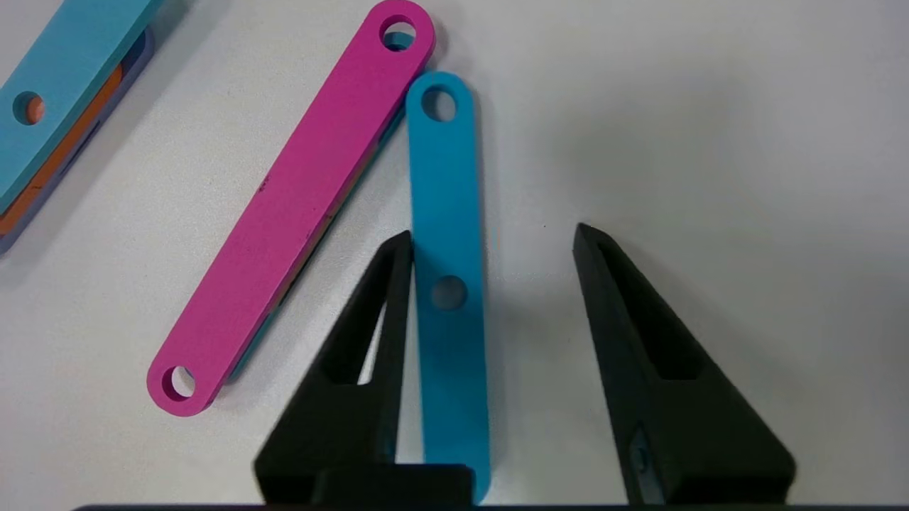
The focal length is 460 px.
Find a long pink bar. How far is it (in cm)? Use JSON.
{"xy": [285, 218], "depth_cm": 12.3}
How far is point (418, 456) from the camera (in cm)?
13.3
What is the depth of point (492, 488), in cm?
13.1
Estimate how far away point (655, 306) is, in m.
0.106
